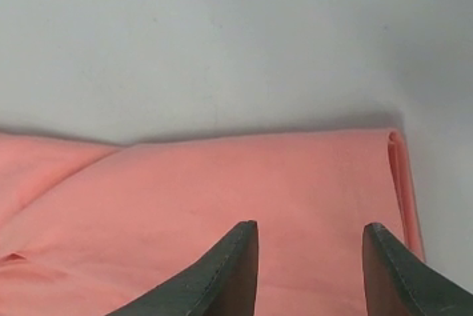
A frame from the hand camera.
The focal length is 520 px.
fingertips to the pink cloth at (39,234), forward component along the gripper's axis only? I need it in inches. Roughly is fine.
5 inches
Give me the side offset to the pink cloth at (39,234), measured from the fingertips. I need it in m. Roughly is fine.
0.20 metres left
